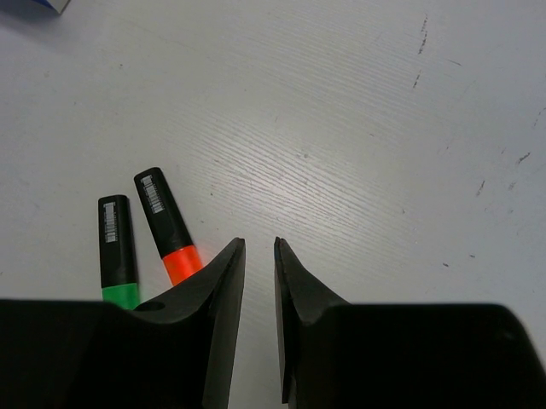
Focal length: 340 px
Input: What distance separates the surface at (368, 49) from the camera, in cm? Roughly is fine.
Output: 29 cm
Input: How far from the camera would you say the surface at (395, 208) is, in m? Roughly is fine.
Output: 0.27 m
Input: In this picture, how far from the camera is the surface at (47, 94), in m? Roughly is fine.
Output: 0.30 m
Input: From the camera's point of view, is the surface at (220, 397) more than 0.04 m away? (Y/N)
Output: Y
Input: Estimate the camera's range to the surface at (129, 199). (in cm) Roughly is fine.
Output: 28 cm
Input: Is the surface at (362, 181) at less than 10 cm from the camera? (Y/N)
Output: N
